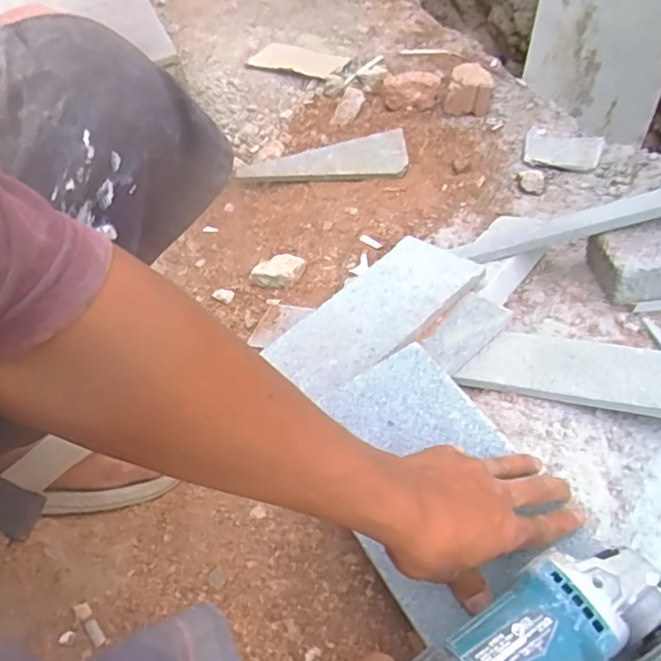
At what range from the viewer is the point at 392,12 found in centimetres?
139.0

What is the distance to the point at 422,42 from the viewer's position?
1.26 meters

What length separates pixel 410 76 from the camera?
1083 mm

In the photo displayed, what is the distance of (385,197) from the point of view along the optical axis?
949 millimetres

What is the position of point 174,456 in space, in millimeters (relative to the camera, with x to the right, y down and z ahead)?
(-72, 58, 262)

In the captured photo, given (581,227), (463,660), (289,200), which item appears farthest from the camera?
(289,200)

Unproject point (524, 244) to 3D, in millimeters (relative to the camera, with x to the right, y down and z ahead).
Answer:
(243, -108, 708)

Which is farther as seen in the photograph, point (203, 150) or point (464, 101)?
point (464, 101)

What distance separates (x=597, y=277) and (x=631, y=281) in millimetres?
64

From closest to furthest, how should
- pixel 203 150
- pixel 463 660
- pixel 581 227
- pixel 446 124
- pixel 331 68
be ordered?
pixel 463 660
pixel 203 150
pixel 581 227
pixel 446 124
pixel 331 68

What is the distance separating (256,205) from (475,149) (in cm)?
39.7

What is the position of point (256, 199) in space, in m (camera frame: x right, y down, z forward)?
(-0.125, -0.223, 0.960)

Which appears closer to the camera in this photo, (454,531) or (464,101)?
(454,531)

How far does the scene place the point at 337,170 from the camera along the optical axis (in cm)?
98.6

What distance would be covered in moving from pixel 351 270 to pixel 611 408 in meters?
0.41

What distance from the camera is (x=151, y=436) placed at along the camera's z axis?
0.25m

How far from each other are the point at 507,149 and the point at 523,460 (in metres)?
0.69

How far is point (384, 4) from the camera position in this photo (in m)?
1.44

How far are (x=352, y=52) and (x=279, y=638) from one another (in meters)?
1.19

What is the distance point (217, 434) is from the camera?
26.2 centimetres

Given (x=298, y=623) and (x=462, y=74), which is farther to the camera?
(x=462, y=74)

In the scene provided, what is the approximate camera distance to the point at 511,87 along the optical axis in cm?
111.5

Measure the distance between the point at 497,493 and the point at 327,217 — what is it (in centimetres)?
60.9
